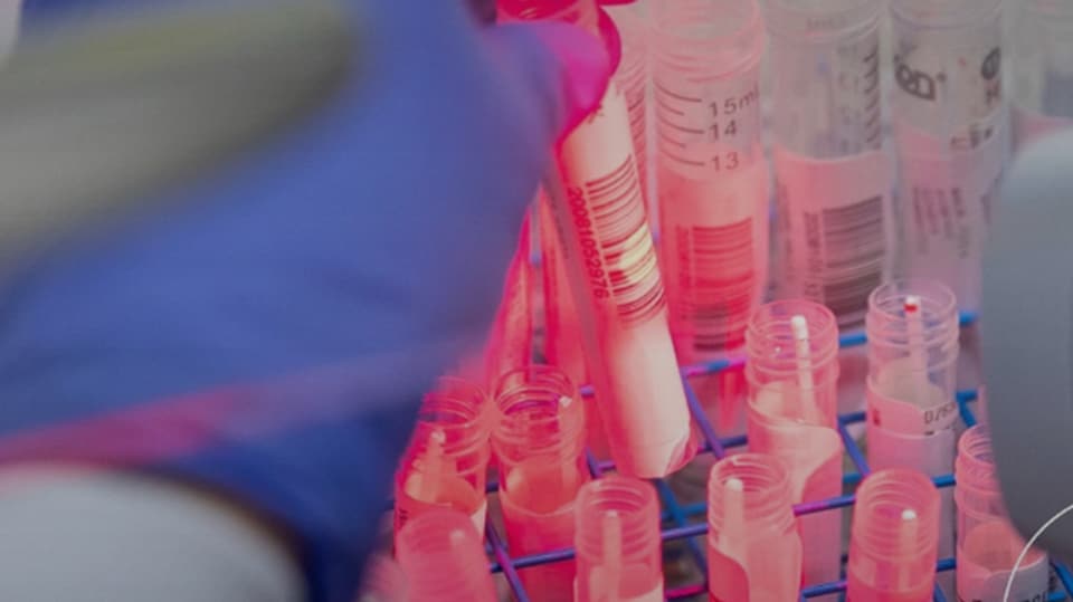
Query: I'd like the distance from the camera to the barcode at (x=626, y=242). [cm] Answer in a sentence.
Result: Measured from the camera, the barcode at (x=626, y=242) is 40.0 cm away.
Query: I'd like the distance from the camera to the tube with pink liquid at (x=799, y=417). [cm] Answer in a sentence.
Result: Measured from the camera, the tube with pink liquid at (x=799, y=417) is 42.0 cm away.
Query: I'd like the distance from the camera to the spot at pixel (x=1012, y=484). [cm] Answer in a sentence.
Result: Measured from the camera, the spot at pixel (x=1012, y=484) is 33.6 cm away.
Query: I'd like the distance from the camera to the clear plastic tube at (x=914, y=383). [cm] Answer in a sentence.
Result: Measured from the camera, the clear plastic tube at (x=914, y=383) is 42.5 cm away.
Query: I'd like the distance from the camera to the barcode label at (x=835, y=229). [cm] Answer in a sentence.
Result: Measured from the camera, the barcode label at (x=835, y=229) is 44.5 cm away.
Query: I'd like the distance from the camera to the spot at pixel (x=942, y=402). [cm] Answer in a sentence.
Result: Measured from the camera, the spot at pixel (x=942, y=402) is 42.3 cm away.
